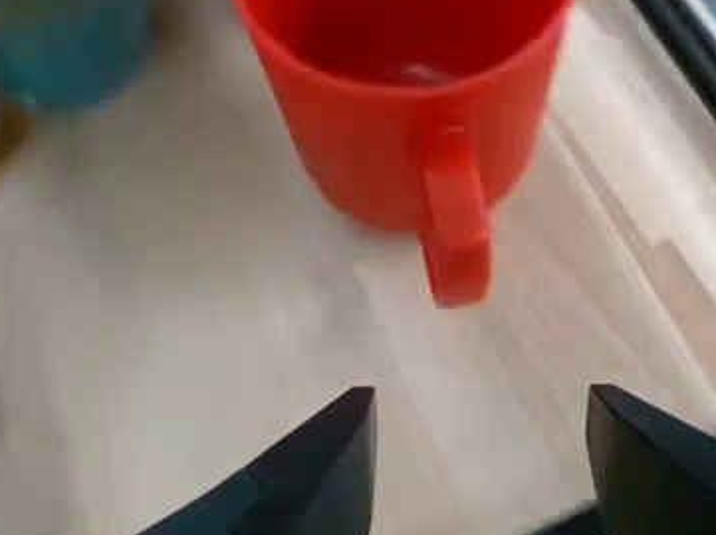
Operator: How much must you move, and which ways, to put your fingers on the red cup at column 405, row 32? Report lengths in inches.
Robot: Left by 0.7 in; up by 2.5 in; forward by 5.1 in
